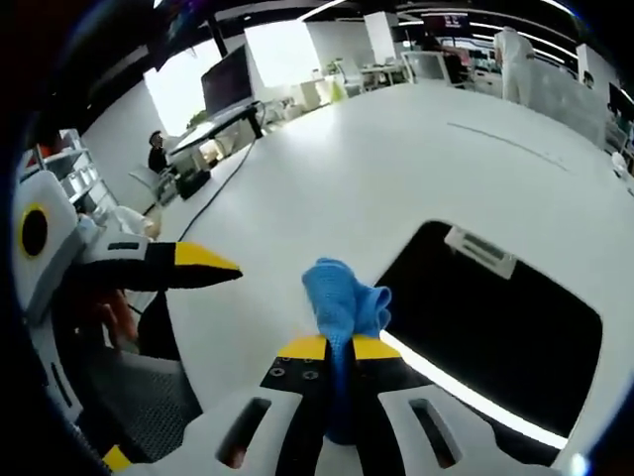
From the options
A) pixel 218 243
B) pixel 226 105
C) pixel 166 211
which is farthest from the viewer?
pixel 226 105

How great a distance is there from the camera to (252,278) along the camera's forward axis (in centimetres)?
19.6

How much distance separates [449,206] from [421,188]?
0.139ft

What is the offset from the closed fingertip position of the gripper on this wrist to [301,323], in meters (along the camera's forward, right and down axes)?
(0.026, -0.034, 0.007)

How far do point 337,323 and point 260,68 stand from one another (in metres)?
5.432

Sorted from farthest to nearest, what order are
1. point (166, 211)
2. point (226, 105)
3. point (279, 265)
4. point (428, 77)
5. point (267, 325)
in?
point (428, 77), point (226, 105), point (166, 211), point (279, 265), point (267, 325)

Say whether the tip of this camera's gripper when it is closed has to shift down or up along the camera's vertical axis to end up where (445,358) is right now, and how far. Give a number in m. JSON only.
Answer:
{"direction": "down", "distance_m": 0.018}

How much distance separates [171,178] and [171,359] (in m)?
2.567

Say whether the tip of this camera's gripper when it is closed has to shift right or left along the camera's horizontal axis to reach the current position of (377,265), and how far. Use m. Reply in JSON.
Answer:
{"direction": "right", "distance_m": 0.027}

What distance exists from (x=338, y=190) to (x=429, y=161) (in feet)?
0.458

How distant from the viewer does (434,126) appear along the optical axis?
34.3 centimetres

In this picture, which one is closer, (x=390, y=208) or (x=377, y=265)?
(x=377, y=265)

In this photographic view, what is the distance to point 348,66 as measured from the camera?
2549 mm

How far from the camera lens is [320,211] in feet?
0.777

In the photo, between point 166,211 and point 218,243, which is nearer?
point 218,243

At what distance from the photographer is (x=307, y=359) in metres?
0.079

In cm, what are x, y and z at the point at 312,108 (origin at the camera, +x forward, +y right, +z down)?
(395.6, -41.8, -298.4)

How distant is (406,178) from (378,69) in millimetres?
3943

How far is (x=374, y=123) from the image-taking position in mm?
407

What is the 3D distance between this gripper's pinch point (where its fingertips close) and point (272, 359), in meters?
0.065

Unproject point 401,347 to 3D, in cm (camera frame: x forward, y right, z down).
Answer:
(12.0, 4.6, 6.8)

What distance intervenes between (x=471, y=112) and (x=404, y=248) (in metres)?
0.522

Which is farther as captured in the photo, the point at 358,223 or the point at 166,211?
the point at 166,211

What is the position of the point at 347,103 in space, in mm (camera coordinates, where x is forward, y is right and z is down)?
(626, 56, -496)

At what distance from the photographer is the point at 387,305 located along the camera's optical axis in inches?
5.58

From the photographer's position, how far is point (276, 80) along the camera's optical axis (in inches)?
145.60

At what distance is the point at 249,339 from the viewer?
0.499 ft
